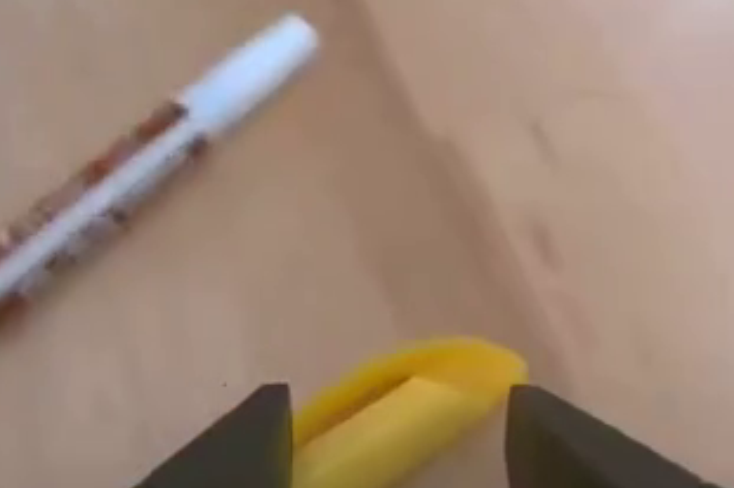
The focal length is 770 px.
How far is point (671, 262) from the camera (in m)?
0.137
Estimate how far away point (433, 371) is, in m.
0.117
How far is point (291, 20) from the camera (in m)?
0.149
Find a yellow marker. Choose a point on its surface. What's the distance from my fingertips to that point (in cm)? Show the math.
Where the fingertips would meet: pixel (407, 417), depth ≈ 10.9 cm
Yellow marker: pixel (383, 420), depth ≈ 11.3 cm
Forward = object depth - fingertip depth = 11.3 - 10.9 = 0.4 cm
Right of the fingertips ≈ -0.3 cm
Down from the fingertips ≈ 0.1 cm
Total distance = sqrt(forward^2 + right^2 + down^2) = sqrt(0.4^2 + (-0.3)^2 + 0.1^2) = 0.5 cm
